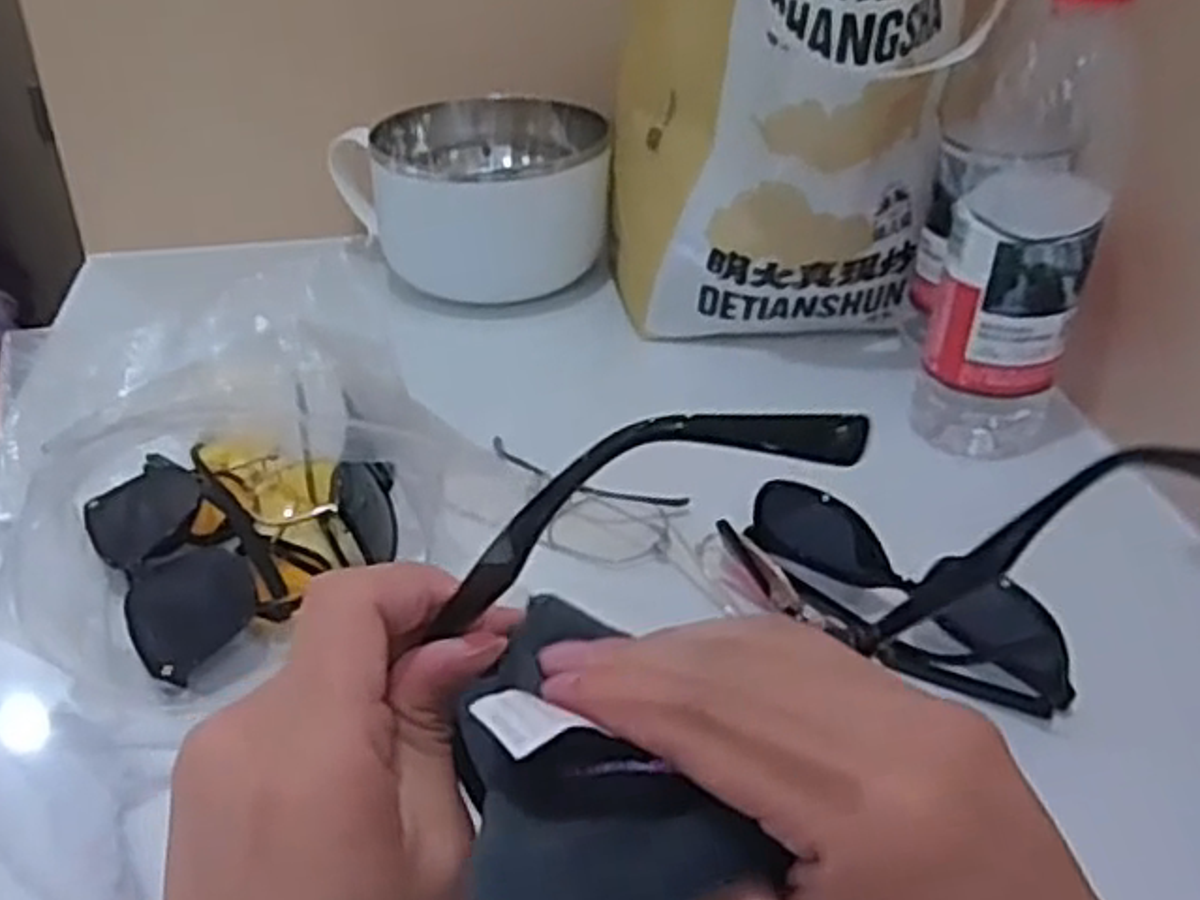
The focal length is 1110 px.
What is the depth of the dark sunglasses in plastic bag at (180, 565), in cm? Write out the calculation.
Opposite edges: (134, 476), (218, 655)
True size ~ 9.0 cm
Apparent size = sqrt((218 - 134)**2 + (655 - 476)**2) = 198 px
Depth = focal length * true size / apparent size = 1110 * 9.0 / 198 = 50.5 cm
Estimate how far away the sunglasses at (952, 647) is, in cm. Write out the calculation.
Opposite edges: (741, 534), (1074, 691)
True size ~ 14.8 cm
Apparent size = sqrt((1074 - 741)**2 + (691 - 534)**2) = 368 px
Depth = focal length * true size / apparent size = 1110 * 14.8 / 368 = 44.6 cm
